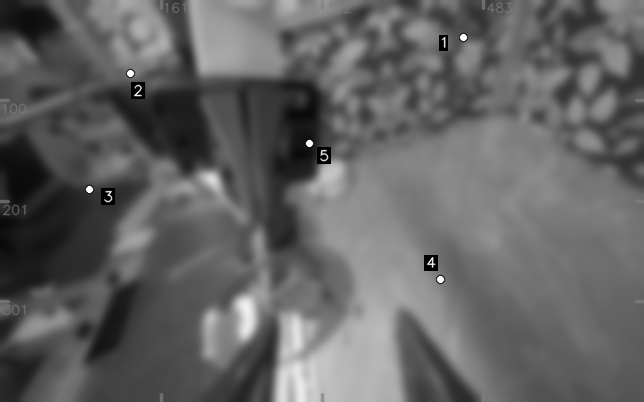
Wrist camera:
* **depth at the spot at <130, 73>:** 51.1 cm
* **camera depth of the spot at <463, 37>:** 64.4 cm
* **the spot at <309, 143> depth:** 17.2 cm
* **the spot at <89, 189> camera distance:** 108.4 cm
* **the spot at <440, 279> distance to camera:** 43.0 cm
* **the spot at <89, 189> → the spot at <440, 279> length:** 154.5 cm
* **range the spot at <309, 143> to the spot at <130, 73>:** 60.4 cm
